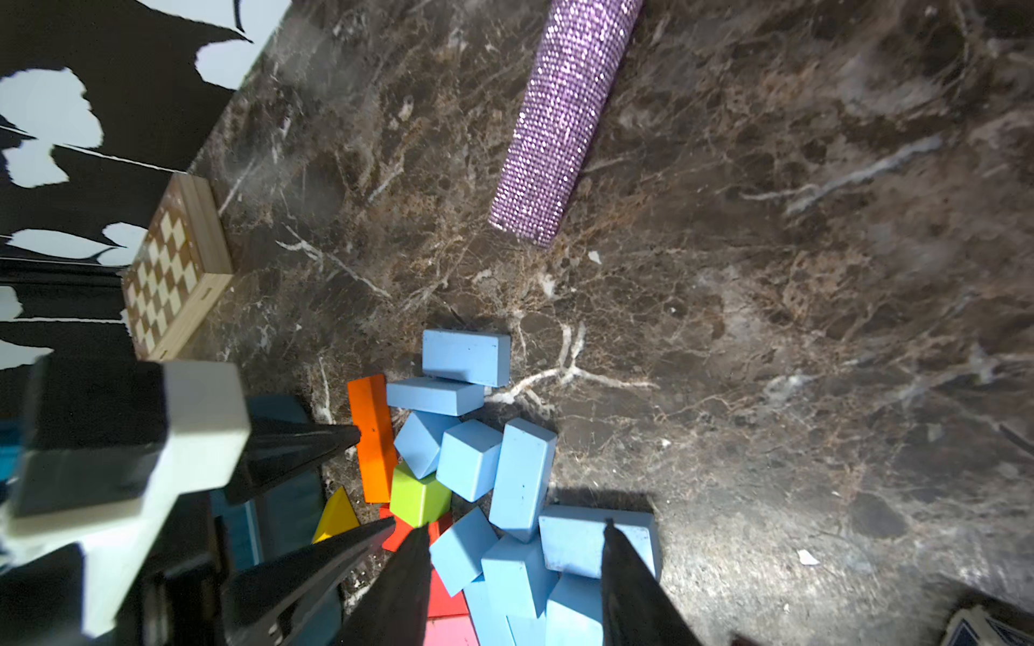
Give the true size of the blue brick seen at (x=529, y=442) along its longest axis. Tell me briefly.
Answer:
About 0.064 m.
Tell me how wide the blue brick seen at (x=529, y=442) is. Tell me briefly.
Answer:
roughly 0.031 m
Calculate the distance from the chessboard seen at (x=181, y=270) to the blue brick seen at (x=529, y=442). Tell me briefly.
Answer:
Best guess: 0.447 m.
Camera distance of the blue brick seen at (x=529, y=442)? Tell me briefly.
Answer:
Approximately 0.207 m.
